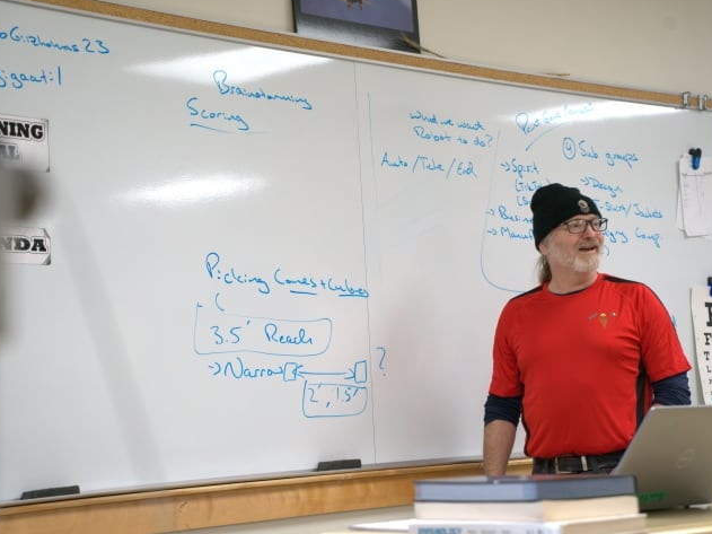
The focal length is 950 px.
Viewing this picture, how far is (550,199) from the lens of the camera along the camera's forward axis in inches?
102

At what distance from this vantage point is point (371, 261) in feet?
9.07

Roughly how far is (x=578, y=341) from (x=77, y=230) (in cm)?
129

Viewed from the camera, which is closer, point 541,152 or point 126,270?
point 126,270

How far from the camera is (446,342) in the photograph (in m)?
2.88

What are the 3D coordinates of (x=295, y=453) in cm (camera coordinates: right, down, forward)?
(-16, 50, 255)

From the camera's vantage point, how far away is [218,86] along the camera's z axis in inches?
102

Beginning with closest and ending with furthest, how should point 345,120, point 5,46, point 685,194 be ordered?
1. point 5,46
2. point 345,120
3. point 685,194

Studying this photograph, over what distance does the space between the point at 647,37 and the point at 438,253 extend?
135cm

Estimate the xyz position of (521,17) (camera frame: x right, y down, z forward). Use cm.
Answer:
(57, -86, 329)

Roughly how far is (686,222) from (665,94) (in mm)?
490

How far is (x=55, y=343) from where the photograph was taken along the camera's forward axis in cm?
225

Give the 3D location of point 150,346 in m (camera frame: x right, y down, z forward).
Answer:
(-0.51, 0.20, 2.37)

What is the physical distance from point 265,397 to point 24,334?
0.64m

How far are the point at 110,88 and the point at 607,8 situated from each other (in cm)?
195

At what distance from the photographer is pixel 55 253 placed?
229cm

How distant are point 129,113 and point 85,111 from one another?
0.11 meters

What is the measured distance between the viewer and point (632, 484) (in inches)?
57.8

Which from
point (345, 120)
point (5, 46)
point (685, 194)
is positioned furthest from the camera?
point (685, 194)

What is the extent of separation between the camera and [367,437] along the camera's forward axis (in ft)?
8.81

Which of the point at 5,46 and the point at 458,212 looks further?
the point at 458,212

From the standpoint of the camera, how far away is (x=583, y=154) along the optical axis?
3.27m

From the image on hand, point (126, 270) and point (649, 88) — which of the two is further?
point (649, 88)
